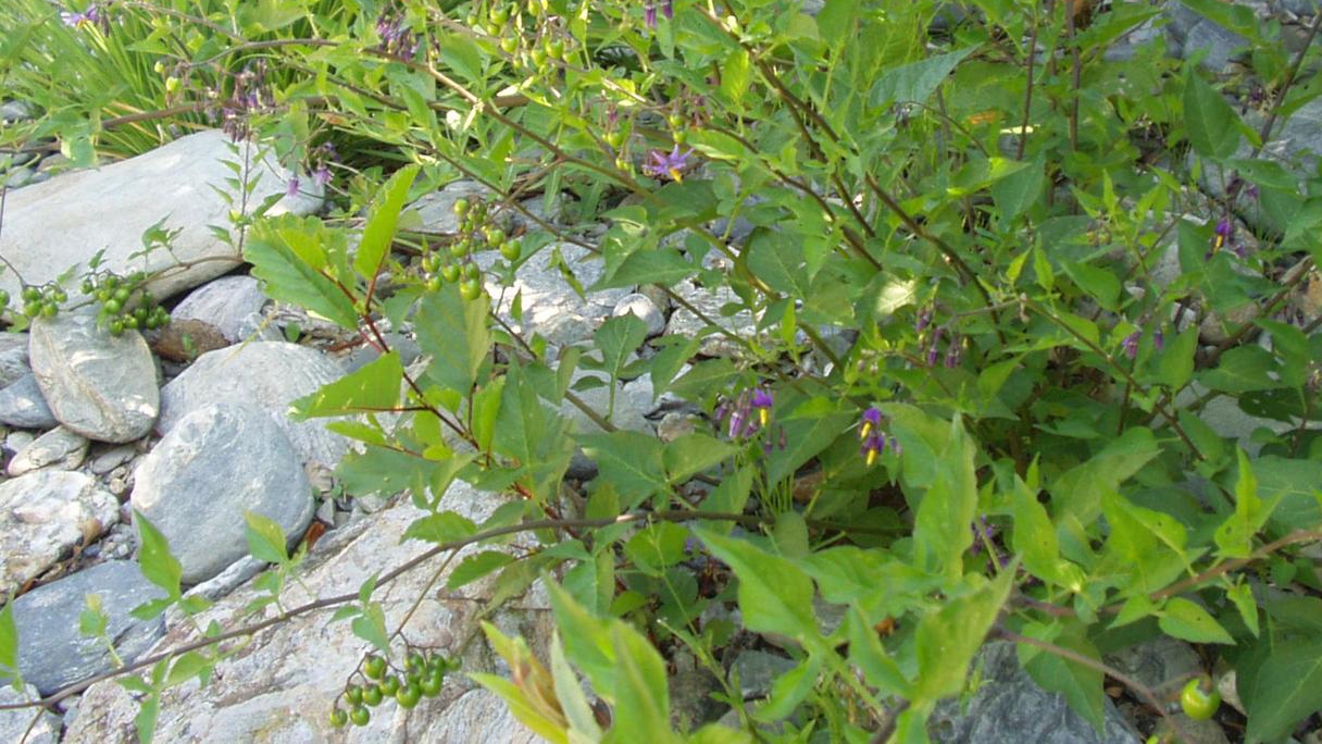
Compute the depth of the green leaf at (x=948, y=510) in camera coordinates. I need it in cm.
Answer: about 68.7 cm
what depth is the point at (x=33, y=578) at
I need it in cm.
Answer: about 113.8 cm
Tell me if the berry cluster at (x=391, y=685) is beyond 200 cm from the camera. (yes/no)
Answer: no
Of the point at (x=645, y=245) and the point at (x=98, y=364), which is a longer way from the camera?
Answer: the point at (x=98, y=364)
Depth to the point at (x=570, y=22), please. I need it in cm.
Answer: about 95.5 cm
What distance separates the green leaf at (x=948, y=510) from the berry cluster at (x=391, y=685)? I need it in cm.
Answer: about 28.4 cm
